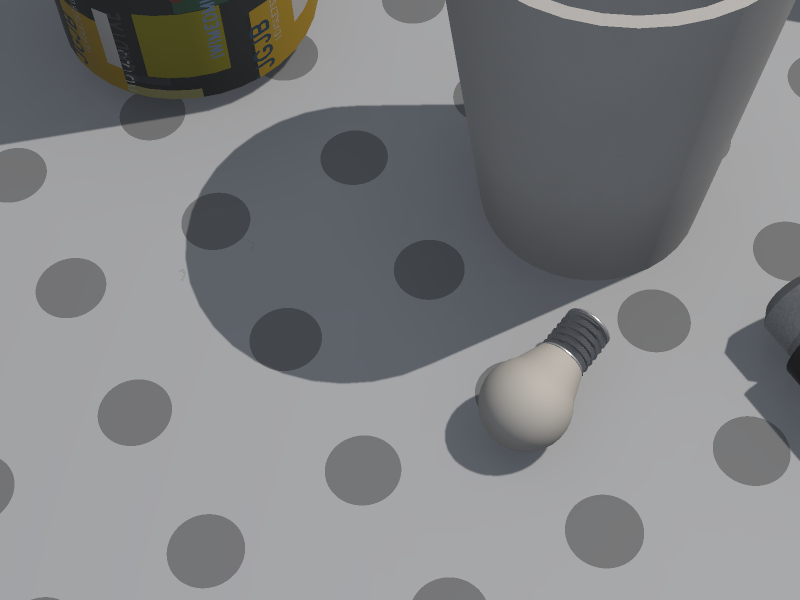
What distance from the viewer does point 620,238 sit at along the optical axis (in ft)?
1.13

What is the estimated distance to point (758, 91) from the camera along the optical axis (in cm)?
39.1

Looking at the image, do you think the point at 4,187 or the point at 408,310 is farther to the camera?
the point at 4,187

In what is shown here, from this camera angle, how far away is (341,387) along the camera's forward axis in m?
0.35

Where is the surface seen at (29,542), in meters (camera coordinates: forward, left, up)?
(0.333, 0.082, -0.054)

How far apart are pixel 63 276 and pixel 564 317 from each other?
12.4 cm

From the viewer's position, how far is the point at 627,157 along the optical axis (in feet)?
1.02

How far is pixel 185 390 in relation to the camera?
1.153 feet

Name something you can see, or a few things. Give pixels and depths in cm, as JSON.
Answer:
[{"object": "bulb", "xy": [541, 385], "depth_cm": 32.5}]

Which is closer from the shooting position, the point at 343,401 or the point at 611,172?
the point at 611,172

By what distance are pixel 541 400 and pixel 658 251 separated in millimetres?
57

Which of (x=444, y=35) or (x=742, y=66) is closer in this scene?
(x=742, y=66)

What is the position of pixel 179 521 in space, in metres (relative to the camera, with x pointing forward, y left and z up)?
(0.334, 0.049, -0.049)

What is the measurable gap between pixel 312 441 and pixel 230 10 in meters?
0.11

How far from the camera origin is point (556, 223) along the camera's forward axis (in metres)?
0.34

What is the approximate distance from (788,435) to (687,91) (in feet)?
0.30

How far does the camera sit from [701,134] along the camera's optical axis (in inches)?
12.19

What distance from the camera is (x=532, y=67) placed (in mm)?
289
